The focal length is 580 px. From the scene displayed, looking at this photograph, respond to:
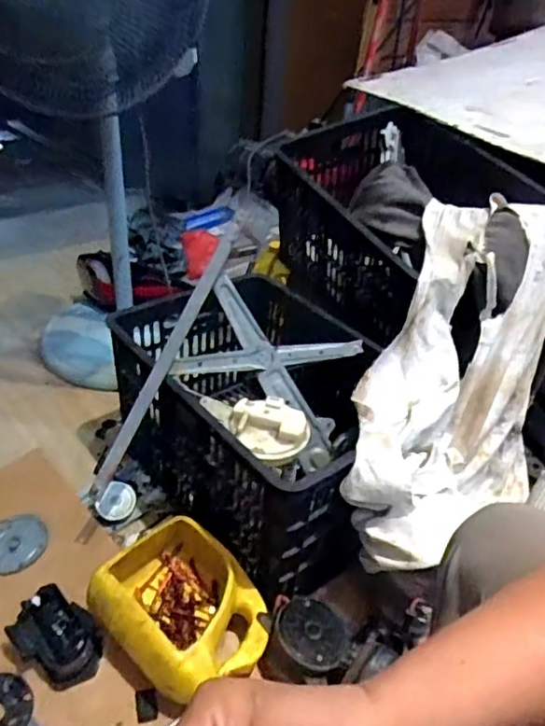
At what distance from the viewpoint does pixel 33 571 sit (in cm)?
89.1

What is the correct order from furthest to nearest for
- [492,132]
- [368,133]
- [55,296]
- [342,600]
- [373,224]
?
[55,296] → [368,133] → [492,132] → [373,224] → [342,600]

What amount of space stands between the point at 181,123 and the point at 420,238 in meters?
1.27

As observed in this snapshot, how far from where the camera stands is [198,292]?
2.807 ft

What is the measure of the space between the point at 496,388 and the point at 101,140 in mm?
881

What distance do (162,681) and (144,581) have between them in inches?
6.50

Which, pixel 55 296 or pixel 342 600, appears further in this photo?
pixel 55 296

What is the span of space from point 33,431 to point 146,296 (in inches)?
16.54

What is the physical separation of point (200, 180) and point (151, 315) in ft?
4.08

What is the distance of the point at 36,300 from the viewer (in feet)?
5.11

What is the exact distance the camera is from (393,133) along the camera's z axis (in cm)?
123.0

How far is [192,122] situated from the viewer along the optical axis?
1952 millimetres

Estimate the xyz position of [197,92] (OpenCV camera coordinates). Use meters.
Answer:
(-0.242, -0.871, 1.857)

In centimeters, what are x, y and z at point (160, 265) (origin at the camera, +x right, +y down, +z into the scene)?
(-27.3, -23.7, 140.0)

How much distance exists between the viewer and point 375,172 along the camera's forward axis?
1.14m

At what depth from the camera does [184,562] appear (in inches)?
35.05

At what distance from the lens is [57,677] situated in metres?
0.74

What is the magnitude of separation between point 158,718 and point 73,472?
51.0 centimetres

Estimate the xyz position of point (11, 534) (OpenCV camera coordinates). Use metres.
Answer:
(-0.417, 0.274, 0.921)

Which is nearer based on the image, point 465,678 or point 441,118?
point 465,678

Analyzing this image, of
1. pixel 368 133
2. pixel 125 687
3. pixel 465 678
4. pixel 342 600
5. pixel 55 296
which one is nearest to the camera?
pixel 465 678

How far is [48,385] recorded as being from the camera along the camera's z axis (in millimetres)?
1280

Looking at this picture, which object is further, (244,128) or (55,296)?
(244,128)
